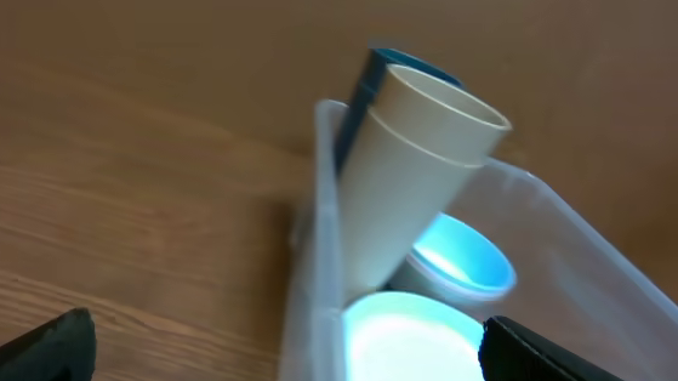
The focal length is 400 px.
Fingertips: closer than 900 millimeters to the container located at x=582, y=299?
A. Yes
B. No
A. Yes
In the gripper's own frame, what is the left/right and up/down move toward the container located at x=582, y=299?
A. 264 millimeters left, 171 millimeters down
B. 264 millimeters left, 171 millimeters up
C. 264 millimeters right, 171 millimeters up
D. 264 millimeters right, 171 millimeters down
D. 264 millimeters right, 171 millimeters down
